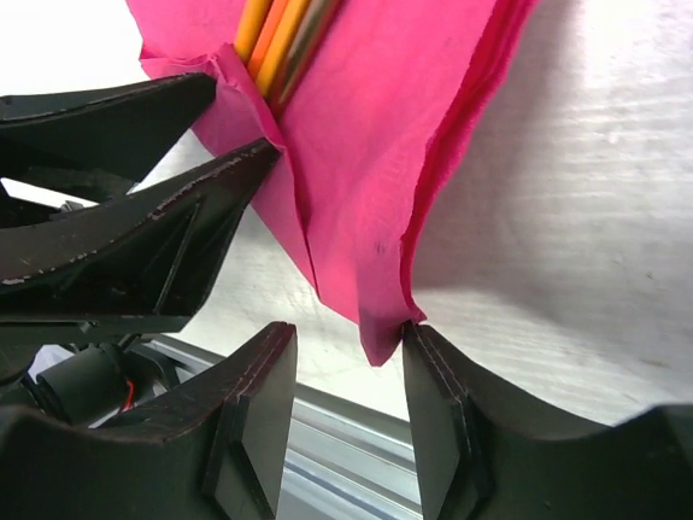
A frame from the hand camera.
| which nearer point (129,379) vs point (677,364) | point (677,364) |
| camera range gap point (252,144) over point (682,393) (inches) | 2.1 |
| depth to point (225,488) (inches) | 2.8 |
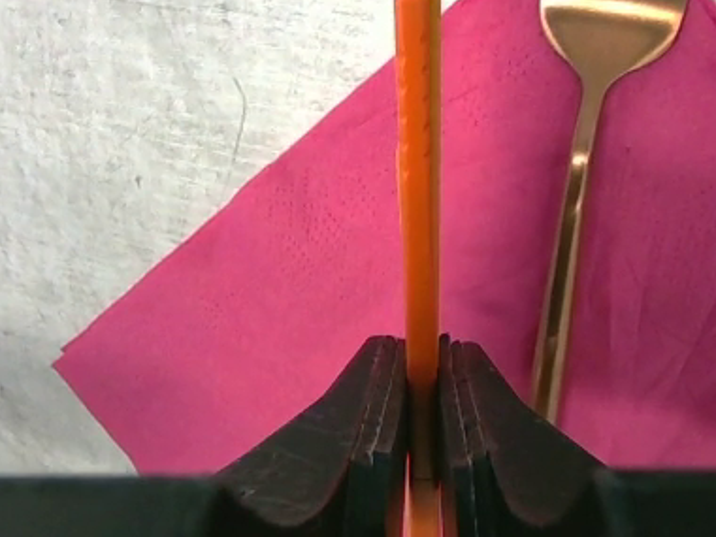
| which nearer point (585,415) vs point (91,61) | point (585,415) |
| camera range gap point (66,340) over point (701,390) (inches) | 3.3 |
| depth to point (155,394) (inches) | 8.9 |
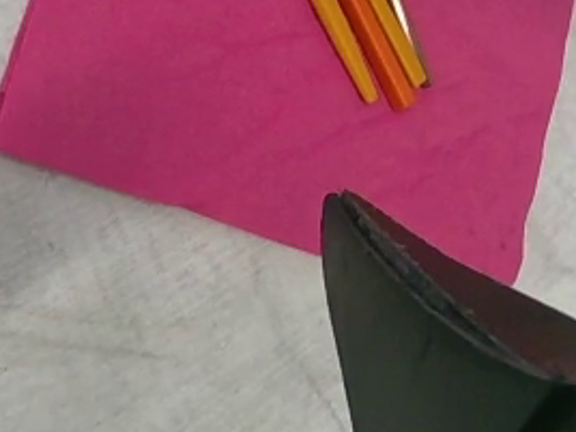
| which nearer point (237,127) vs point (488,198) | point (237,127) |
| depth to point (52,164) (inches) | 9.3 |
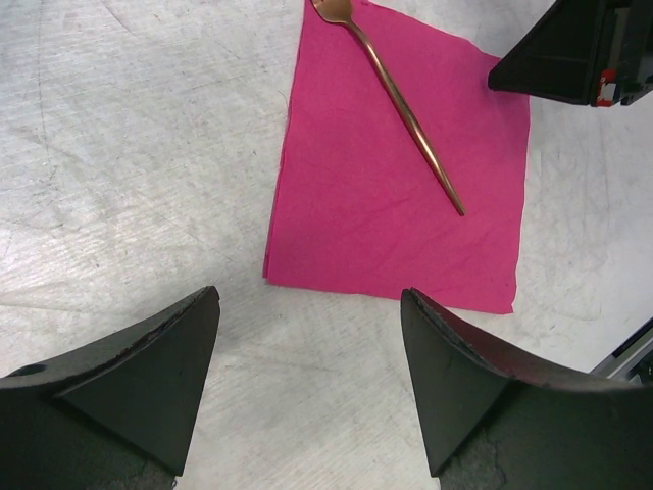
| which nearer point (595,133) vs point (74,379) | point (74,379) |
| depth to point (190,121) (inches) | 8.9 |
